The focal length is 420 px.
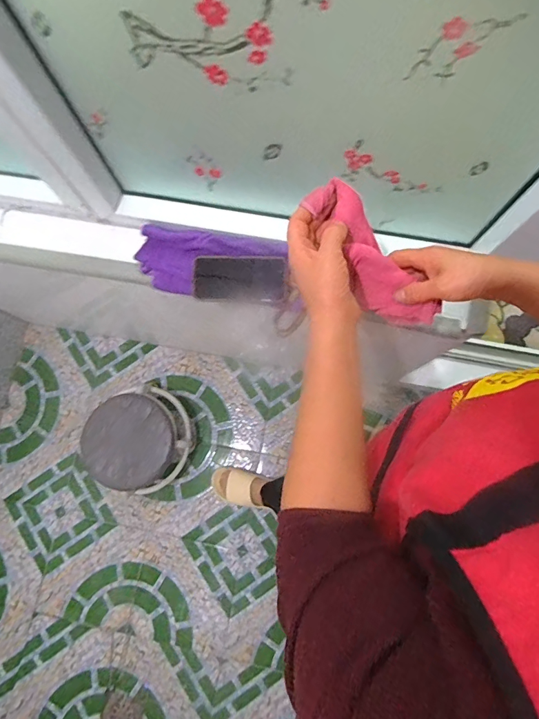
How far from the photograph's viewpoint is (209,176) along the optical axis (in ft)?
2.117

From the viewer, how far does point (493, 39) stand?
0.400 meters

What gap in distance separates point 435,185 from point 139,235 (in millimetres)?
494

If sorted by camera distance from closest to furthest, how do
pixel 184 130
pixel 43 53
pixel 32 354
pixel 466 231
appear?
pixel 43 53 → pixel 184 130 → pixel 466 231 → pixel 32 354

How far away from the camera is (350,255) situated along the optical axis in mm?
437

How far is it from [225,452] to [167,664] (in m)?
0.625

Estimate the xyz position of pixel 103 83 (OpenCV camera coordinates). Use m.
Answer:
(-0.205, -0.341, 0.513)

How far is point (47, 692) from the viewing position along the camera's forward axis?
3.924 ft

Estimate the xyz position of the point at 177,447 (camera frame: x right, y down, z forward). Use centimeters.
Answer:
(-26.9, 25.7, 121.3)

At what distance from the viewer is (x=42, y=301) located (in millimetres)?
1380

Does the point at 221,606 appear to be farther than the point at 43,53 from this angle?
Yes

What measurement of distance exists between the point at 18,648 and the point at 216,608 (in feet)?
1.926

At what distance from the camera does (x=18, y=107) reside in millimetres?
512

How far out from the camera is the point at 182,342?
4.656ft

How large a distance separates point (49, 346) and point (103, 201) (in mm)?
874

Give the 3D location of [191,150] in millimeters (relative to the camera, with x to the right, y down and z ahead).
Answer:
(-114, -303, 604)

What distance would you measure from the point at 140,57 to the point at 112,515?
4.067ft

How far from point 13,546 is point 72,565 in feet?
0.654

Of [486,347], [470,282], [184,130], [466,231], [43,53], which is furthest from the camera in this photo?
[486,347]

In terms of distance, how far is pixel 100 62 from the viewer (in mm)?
483

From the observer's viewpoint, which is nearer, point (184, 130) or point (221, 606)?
point (184, 130)

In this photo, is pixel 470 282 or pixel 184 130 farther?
pixel 184 130

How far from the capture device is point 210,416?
1381 millimetres
